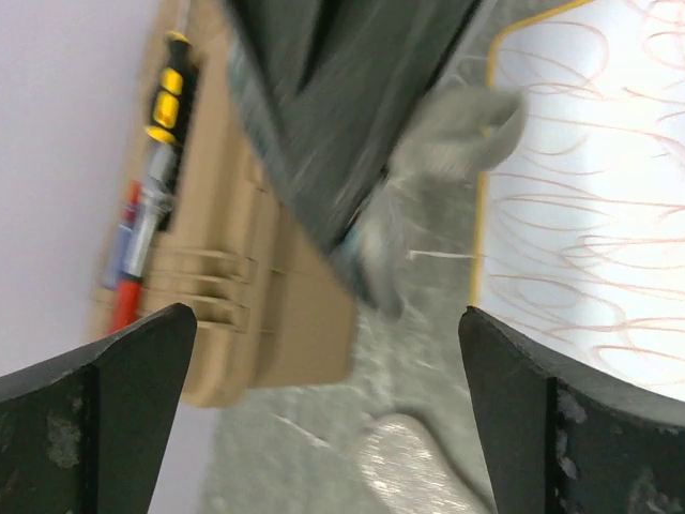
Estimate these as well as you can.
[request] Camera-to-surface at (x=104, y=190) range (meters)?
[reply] 0.538 m
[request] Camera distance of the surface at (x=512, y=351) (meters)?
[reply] 0.104 m
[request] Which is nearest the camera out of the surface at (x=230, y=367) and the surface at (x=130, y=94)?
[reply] The surface at (x=230, y=367)
